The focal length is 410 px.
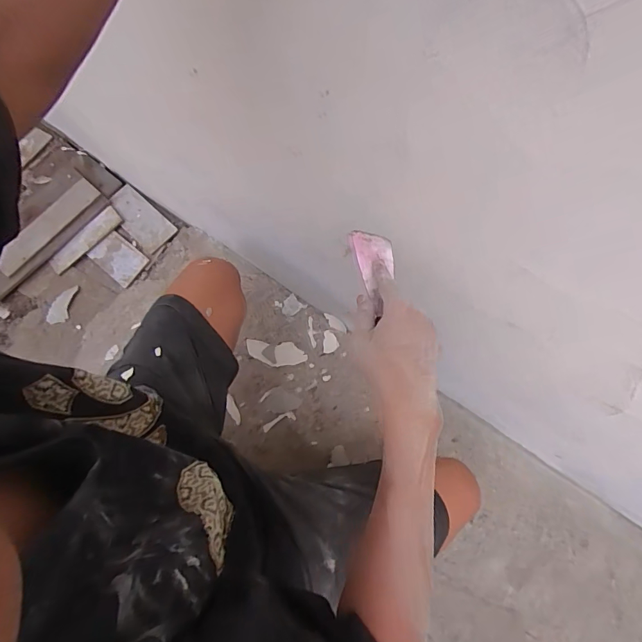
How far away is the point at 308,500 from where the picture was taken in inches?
22.10

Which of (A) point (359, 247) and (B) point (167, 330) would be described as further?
(B) point (167, 330)

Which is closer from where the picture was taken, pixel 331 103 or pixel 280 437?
pixel 331 103

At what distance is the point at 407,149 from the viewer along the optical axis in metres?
0.393

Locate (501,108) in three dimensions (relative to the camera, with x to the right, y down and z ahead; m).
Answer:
(0.132, -0.155, 0.303)

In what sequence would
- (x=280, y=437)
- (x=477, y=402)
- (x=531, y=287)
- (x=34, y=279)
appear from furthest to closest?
(x=34, y=279) > (x=280, y=437) > (x=477, y=402) > (x=531, y=287)

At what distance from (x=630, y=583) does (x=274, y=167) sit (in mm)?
932

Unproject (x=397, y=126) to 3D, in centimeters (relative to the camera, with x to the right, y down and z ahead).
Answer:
(7.1, -18.0, 38.2)

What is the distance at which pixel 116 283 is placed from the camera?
0.971 m

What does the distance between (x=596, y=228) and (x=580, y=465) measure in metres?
0.517

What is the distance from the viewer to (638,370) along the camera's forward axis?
0.432m

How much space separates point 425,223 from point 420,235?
0.018 metres

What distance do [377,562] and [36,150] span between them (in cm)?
126.1

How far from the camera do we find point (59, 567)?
197mm

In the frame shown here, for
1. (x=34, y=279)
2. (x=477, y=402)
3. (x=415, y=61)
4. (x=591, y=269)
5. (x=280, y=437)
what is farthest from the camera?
(x=34, y=279)

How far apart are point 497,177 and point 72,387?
378mm

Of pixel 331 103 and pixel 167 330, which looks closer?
pixel 331 103

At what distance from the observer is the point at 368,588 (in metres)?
0.307

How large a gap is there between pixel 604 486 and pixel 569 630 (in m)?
0.259

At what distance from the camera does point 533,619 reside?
724 millimetres

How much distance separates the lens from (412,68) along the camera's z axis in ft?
1.071

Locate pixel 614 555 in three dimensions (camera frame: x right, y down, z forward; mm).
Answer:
(534, 426, 756)

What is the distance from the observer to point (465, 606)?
2.420 feet
